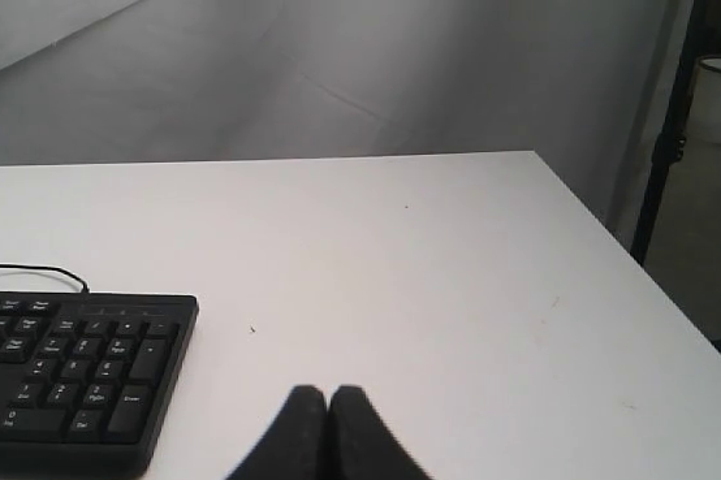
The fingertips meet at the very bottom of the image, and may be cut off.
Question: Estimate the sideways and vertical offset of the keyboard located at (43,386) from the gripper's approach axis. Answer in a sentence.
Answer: The sideways and vertical offset from the gripper's axis to the keyboard located at (43,386) is 0.149 meters left and 0.101 meters down.

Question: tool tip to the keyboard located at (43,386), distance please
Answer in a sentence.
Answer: Right now, the keyboard located at (43,386) is 0.277 meters from the gripper tips.

